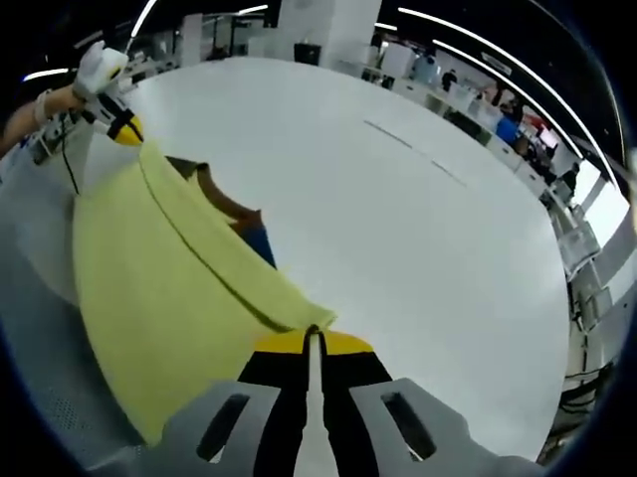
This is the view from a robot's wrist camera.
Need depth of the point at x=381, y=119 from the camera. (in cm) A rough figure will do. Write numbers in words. Forty-five centimetres
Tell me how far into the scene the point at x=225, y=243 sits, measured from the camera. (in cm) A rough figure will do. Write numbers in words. Seventeen centimetres
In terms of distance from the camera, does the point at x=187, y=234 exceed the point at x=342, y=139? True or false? False
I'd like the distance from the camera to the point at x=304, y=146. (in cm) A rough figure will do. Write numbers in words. Thirty centimetres
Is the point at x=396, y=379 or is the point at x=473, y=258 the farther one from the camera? The point at x=473, y=258
